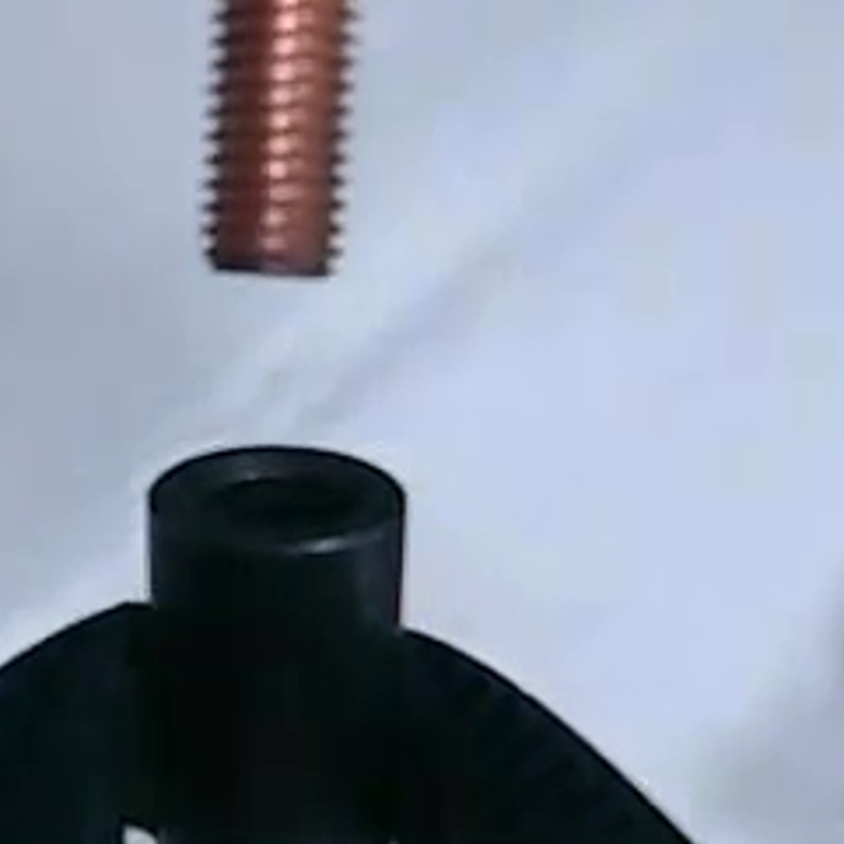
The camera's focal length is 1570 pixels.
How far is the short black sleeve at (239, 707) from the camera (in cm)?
13.6
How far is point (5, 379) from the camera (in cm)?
46.5
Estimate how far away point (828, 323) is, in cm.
42.5
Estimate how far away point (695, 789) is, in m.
0.339
